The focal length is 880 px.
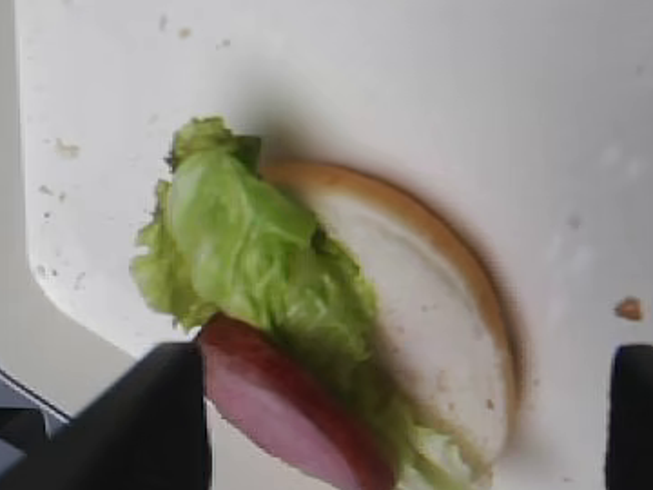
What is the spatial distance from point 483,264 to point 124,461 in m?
0.119

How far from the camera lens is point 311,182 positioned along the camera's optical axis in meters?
0.199

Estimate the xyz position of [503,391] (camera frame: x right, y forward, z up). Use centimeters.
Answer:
(3.9, 19.8, -3.2)

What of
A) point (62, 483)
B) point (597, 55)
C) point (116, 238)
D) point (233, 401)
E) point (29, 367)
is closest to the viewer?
point (62, 483)

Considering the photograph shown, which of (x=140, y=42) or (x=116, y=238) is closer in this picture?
(x=140, y=42)

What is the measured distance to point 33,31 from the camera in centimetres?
24.0

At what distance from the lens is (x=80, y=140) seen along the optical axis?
254 mm

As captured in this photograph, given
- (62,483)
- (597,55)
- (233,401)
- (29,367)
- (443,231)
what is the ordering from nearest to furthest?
(62,483) → (597,55) → (443,231) → (233,401) → (29,367)

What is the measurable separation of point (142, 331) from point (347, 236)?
0.115m

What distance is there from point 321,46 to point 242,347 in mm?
68

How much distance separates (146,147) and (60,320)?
0.092 metres

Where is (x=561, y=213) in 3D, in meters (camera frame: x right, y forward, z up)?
(0.048, 0.179, 0.006)

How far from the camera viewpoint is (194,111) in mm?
222

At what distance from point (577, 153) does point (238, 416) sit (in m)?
0.105

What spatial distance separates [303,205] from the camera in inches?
7.73

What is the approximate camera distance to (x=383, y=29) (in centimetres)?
17.9

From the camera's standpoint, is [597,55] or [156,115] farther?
[156,115]

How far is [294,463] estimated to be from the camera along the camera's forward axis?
0.728 feet

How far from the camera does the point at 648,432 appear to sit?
0.335ft

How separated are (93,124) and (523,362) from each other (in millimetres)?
131

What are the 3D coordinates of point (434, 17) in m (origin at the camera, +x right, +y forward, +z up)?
(0.021, 0.170, 0.045)

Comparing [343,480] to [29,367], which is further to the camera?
[29,367]

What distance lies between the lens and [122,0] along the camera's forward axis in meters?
0.215
